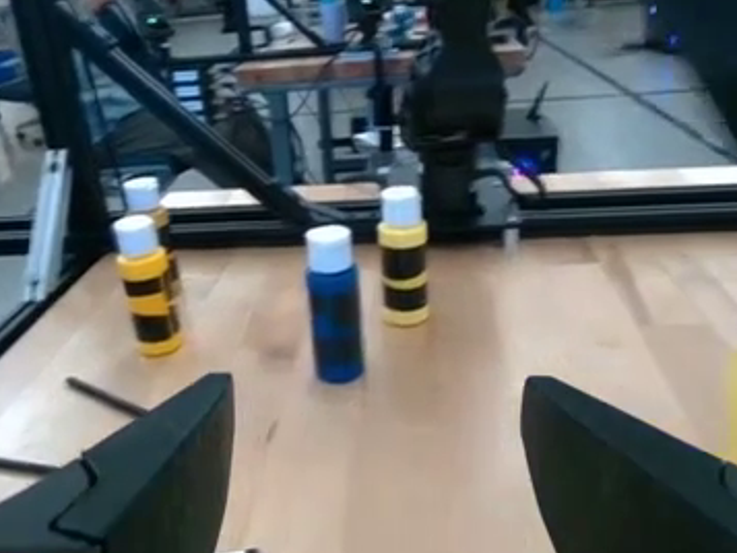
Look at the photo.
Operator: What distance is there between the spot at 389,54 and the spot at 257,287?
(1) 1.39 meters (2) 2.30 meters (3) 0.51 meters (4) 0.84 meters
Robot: 1
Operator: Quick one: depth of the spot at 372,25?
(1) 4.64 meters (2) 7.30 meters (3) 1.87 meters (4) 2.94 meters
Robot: 3
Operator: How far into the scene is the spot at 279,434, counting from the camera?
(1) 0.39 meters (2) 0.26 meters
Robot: 1
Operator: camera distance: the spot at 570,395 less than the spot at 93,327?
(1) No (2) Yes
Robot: 2
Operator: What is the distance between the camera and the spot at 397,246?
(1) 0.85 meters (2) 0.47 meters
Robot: 2
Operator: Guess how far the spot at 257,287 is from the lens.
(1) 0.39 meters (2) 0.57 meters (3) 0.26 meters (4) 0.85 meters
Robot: 2
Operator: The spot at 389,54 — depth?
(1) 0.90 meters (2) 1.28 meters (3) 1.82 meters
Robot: 3
